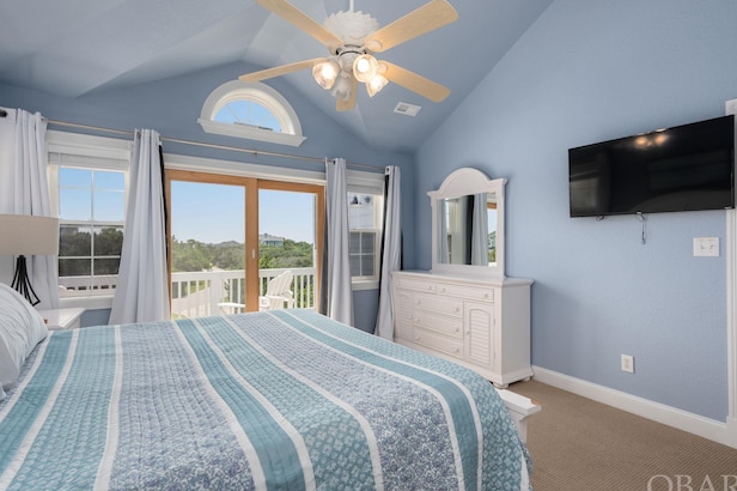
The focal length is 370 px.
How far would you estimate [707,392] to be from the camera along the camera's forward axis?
2.35 metres

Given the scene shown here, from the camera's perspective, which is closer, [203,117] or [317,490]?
[317,490]

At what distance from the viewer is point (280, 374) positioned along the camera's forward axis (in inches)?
55.6

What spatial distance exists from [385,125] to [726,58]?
2.69 meters

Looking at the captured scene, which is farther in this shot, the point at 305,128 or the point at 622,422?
the point at 305,128

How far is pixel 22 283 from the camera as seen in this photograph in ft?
8.43

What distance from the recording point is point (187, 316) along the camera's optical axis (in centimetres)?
368

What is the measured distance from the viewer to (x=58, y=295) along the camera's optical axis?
9.05ft

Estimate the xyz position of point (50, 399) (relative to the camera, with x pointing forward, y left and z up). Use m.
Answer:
(1.19, 1.02, -0.50)

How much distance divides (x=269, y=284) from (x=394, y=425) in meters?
3.10

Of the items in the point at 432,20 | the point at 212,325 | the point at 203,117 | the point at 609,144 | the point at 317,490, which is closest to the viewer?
the point at 317,490

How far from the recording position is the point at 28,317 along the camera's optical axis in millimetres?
1767

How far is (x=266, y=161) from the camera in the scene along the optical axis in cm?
381

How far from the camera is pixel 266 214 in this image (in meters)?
3.97

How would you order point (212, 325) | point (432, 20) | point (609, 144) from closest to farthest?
1. point (432, 20)
2. point (212, 325)
3. point (609, 144)

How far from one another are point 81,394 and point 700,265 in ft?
10.8

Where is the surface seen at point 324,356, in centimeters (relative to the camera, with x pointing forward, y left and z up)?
(161, 19, -48)

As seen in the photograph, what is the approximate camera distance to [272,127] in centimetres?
391

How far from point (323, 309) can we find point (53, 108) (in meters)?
2.91

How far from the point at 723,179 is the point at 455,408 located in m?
2.25

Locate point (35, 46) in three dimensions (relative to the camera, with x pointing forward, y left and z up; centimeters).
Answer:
(237, 214, 128)

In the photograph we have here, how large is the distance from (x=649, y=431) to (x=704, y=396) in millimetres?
395

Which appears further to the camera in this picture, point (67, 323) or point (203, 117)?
point (203, 117)
